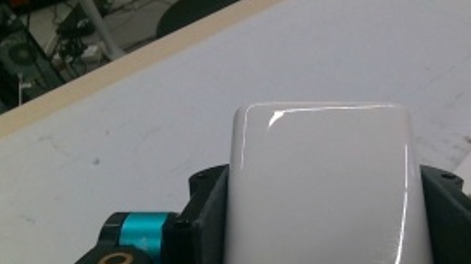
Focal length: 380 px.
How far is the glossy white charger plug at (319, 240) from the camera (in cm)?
9.6
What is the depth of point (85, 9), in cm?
150.7
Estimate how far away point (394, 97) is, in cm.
27.6
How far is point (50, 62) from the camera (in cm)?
140.9
